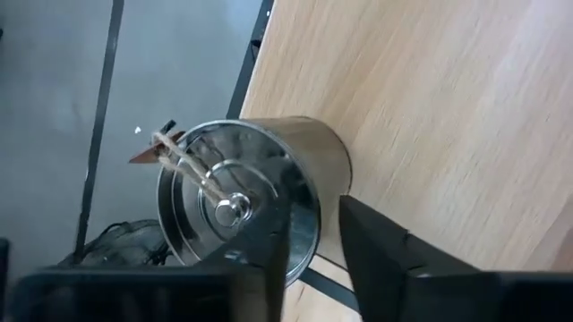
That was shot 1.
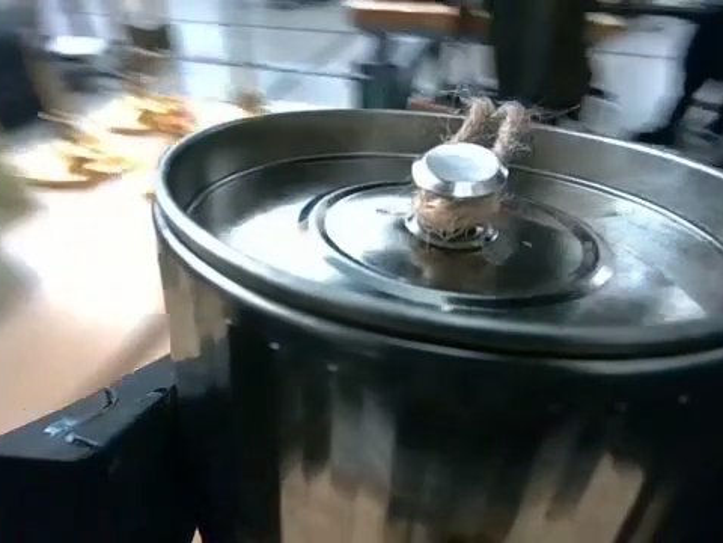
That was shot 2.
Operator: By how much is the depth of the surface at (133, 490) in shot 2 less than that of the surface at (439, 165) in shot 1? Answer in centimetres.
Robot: 10.3
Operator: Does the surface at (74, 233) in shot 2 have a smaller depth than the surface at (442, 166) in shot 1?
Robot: no
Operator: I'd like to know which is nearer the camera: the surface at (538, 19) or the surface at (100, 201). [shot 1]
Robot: surface at (538, 19)
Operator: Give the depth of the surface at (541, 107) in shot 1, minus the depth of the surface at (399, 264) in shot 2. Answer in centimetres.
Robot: 7.0
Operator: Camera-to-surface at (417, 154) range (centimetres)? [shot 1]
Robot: 17.3
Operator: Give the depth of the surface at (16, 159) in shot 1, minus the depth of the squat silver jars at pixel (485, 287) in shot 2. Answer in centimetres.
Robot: 174.1
